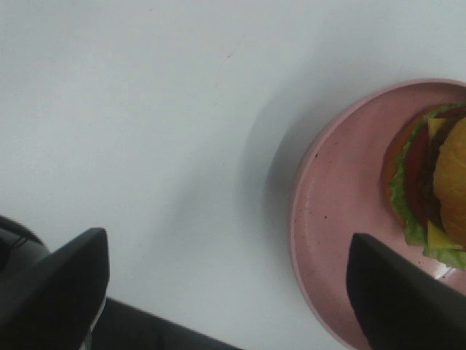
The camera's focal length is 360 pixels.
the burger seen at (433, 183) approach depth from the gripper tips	110 mm.
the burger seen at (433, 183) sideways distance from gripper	130 mm to the right.
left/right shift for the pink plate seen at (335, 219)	75 mm to the right.
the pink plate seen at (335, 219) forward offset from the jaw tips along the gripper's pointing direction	125 mm.
